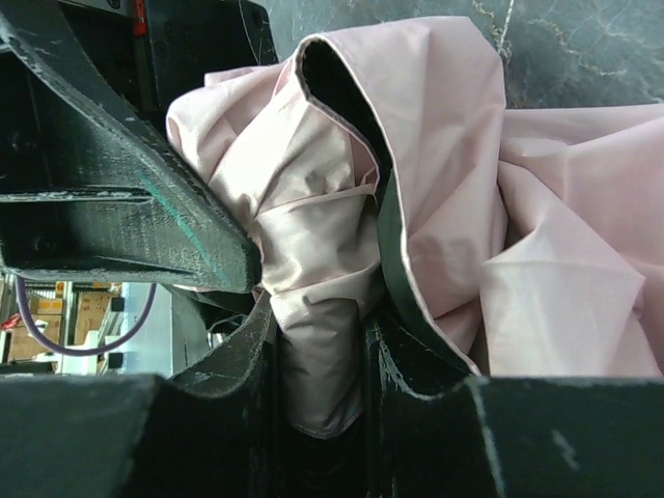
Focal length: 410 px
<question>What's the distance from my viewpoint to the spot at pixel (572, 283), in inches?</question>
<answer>The depth is 3.6 inches.</answer>
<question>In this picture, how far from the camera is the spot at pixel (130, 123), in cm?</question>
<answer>10.4 centimetres or so.</answer>
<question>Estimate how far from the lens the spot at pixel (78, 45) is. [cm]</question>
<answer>It's about 11.1 centimetres away.</answer>
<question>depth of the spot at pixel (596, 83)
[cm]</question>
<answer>About 10.1 centimetres from the camera.</answer>
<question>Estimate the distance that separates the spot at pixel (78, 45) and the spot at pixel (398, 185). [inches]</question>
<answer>About 3.8 inches.</answer>
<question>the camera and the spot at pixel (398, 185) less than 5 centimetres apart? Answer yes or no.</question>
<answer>No.</answer>
